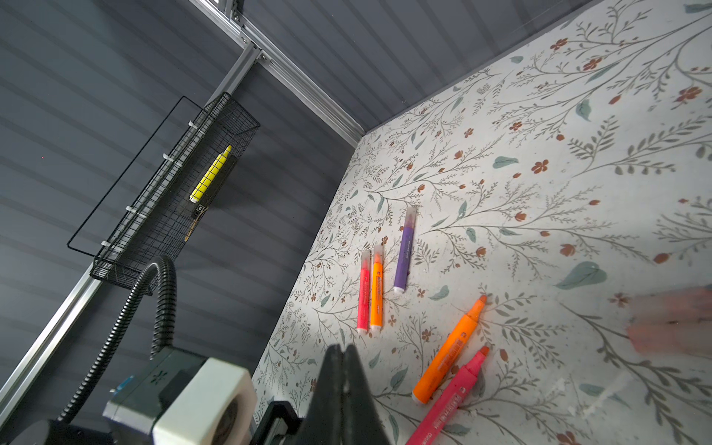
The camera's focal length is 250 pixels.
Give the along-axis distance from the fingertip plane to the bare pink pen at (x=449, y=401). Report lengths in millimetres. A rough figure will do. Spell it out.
Seventy-three millimetres.
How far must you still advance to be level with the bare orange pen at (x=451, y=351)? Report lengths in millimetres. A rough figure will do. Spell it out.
One hundred five millimetres.
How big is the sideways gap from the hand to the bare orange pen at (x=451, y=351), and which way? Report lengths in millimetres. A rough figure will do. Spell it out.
One hundred five millimetres right.
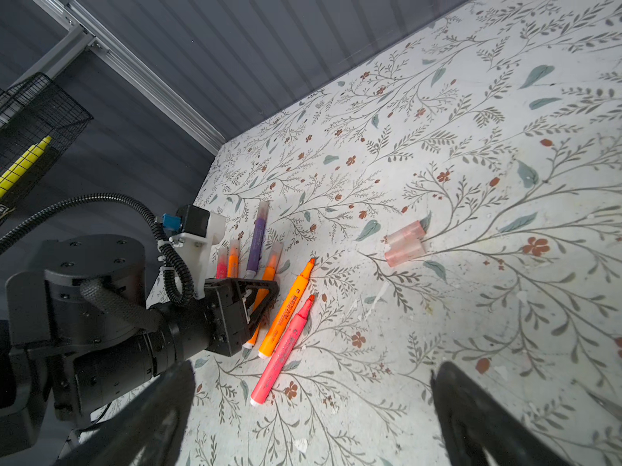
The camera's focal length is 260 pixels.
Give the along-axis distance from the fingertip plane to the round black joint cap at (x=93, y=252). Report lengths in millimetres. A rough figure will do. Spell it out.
Ninety-five millimetres.
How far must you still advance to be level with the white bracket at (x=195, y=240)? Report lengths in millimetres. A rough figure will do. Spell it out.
One hundred seventy millimetres.
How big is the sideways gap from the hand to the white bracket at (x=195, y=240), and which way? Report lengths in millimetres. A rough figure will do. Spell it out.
One hundred twenty-five millimetres left.
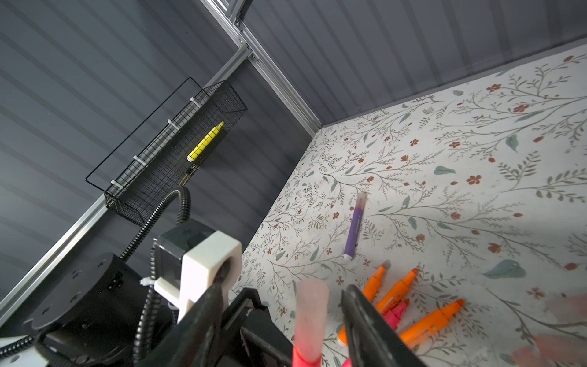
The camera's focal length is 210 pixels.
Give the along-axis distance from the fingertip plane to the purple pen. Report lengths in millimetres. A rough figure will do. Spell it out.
Two hundred thirty-six millimetres.
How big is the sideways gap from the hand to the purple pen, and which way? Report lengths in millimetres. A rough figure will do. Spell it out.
One hundred twenty-five millimetres right.
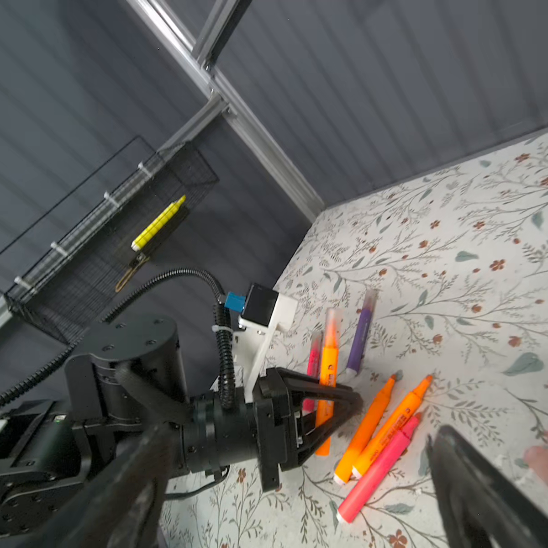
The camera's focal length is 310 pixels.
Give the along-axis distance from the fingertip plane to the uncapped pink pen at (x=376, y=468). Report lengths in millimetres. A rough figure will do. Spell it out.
One hundred twenty-two millimetres.
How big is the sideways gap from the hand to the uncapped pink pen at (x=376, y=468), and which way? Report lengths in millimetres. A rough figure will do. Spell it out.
Sixty-nine millimetres right.
